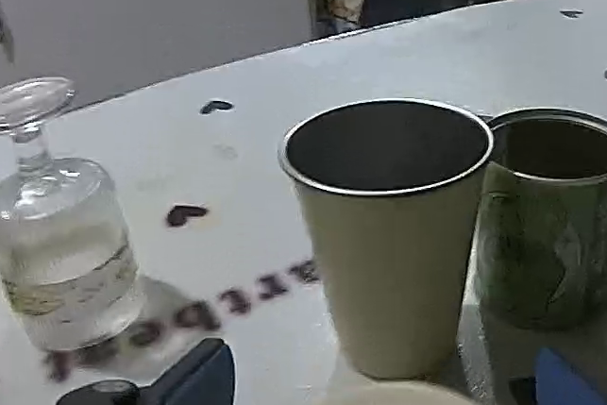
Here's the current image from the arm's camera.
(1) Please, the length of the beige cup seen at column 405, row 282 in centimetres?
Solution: approximately 11.4 centimetres
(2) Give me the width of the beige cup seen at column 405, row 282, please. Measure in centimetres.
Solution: approximately 6.5 centimetres
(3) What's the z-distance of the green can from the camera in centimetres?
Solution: approximately 30.2 centimetres
